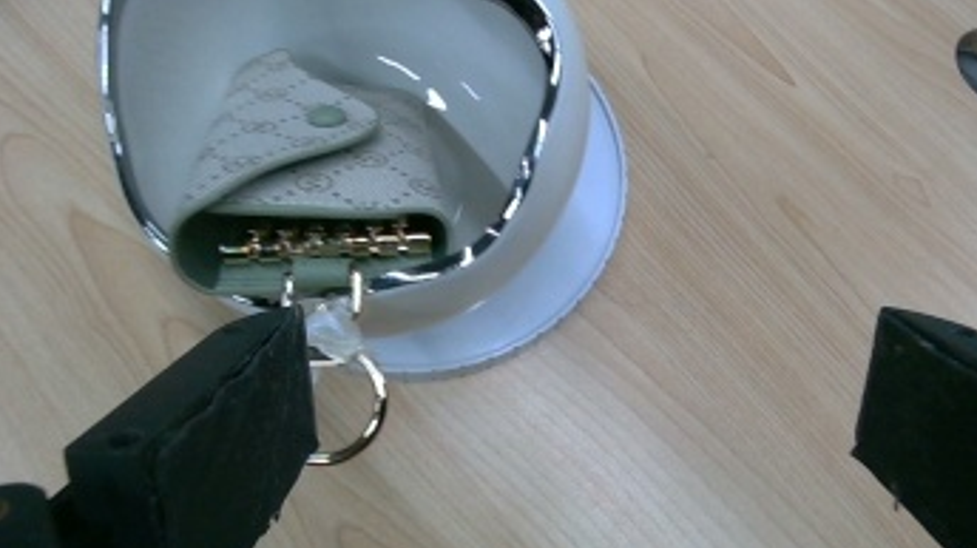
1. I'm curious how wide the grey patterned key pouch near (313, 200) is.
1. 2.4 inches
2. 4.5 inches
1. 2.4 inches
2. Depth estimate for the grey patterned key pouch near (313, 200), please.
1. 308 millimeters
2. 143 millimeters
2. 143 millimeters
